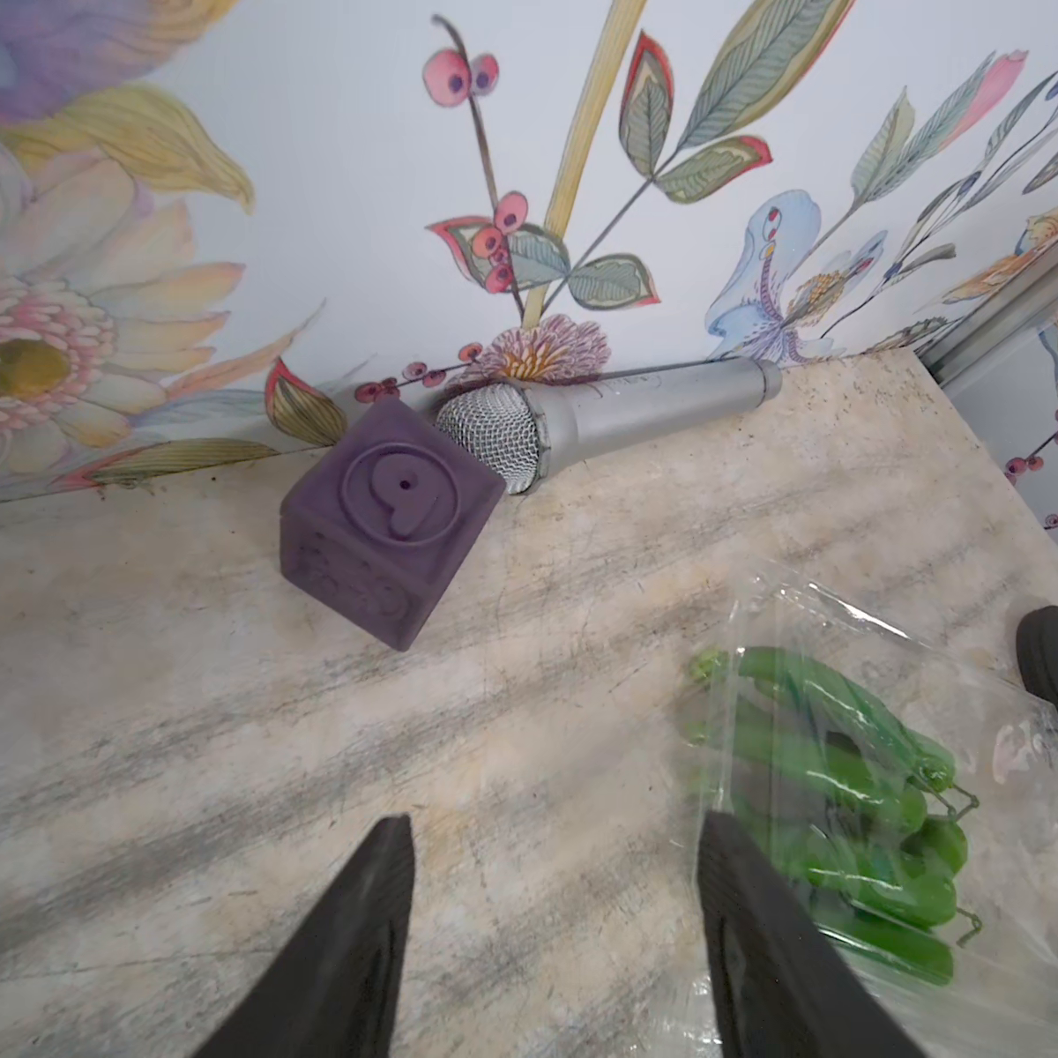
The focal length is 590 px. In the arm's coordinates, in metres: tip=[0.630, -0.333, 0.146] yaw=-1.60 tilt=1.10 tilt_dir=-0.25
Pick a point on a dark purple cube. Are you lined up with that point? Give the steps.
Dark purple cube: pixel (389, 509)
Where the gripper would land if lowered straight down: (409, 894)
Error right in the image: about -0.031 m
Error up in the image: about 0.099 m
Image right, in the arm's axes = (cos(yaw), sin(yaw)) = (cos(-1.60), sin(-1.60)) = (-0.029, -1.000)
Image up, in the arm's axes = (-sin(yaw), cos(yaw)) = (1.000, -0.029)
Move = error right * image right + error up * image up = -0.031 * (-0.029, -1.000) + 0.099 * (1.000, -0.029) = (0.100, 0.028) m
Goal = tip + move = (0.630, -0.333) + (0.100, 0.028) = (0.730, -0.305) m
Length of the move = sqrt(0.100^2 + 0.028^2) = 0.104 m
Lined up (within 0.02 m)? 0.104 >= 0.02, so no
